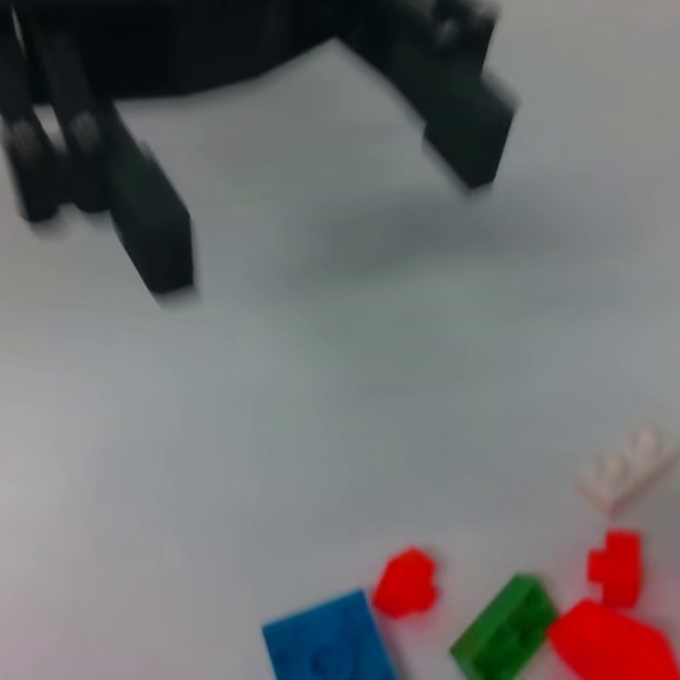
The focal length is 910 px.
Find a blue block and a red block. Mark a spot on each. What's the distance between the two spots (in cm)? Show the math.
Blue block: at (323, 643), depth ≈ 26.2 cm
Red block: at (407, 590), depth ≈ 27.0 cm
Difference across the image ≈ 2.8 cm
Depth difference = 27.0 − 26.2 = 0.8 cm
Distance = √(difference across the image² + depth difference²) = √(2.8² + 0.8²) = 2.9 cm
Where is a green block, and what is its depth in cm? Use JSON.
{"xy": [507, 634], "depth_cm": 25.7}
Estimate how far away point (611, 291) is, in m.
0.36
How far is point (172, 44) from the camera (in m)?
0.26
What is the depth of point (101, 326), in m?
0.38
